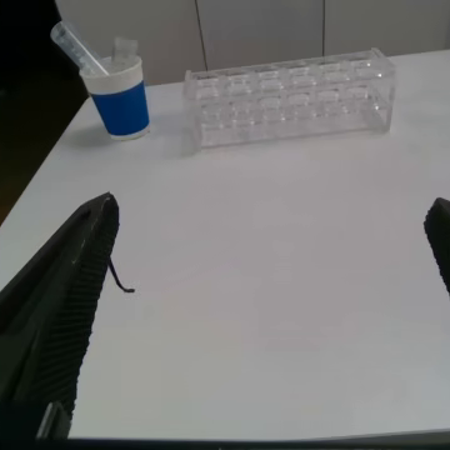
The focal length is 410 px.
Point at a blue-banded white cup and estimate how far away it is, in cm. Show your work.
Position in the image: (114, 89)
Edge pixels: (112, 73), (131, 138)
Apparent size = √((131 - 112)² + (138 - 73)²) = 68 px
Actual size ≈ 8.6 cm
Distance from the camera = focal length · actual size / apparent size = 410 · 8.6 / 68 = 51.9 cm
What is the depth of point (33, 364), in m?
0.071
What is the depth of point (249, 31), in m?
1.309
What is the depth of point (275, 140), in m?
0.489
